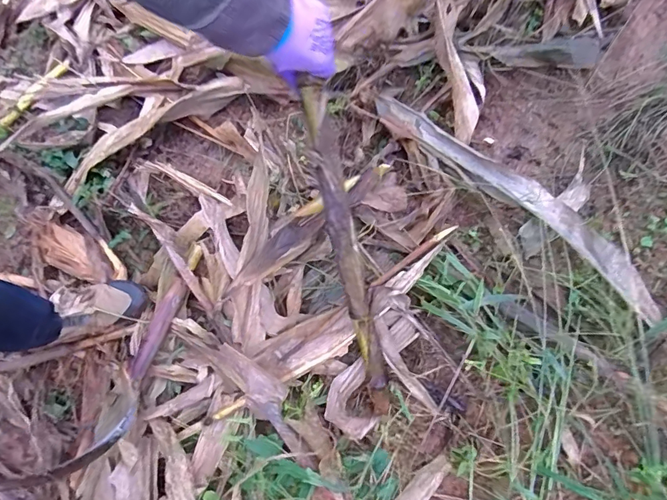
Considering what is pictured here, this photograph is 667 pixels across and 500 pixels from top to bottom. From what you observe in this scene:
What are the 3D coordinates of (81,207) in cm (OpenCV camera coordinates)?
(-52.5, -8.8, 92.3)

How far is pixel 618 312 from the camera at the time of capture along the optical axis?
0.63m

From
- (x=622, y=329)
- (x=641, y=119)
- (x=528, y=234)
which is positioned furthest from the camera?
(x=641, y=119)

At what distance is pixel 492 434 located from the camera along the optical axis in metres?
0.65

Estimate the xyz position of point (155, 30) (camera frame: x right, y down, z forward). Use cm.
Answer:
(-41.0, -50.7, 101.6)

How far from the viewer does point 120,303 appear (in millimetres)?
843

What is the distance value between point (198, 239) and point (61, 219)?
1.078 feet

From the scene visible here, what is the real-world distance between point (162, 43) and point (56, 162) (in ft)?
1.20

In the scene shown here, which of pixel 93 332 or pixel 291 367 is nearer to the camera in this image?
pixel 291 367

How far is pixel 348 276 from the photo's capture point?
62.1 cm

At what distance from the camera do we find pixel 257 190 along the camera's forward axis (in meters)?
0.73

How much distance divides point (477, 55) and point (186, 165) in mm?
643

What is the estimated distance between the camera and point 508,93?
88.8cm

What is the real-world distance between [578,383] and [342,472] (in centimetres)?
35.6

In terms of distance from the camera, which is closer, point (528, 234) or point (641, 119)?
point (528, 234)

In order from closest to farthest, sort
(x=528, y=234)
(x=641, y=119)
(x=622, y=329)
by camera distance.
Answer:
(x=622, y=329), (x=528, y=234), (x=641, y=119)

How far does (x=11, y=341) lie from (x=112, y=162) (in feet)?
1.44

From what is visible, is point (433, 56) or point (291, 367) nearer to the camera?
point (291, 367)

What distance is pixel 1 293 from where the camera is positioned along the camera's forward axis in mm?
654

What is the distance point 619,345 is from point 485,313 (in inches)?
7.63

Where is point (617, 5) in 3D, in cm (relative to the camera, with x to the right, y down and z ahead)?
(55.0, -47.3, 82.3)

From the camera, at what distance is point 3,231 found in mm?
1031

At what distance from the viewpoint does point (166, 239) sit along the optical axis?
2.677ft
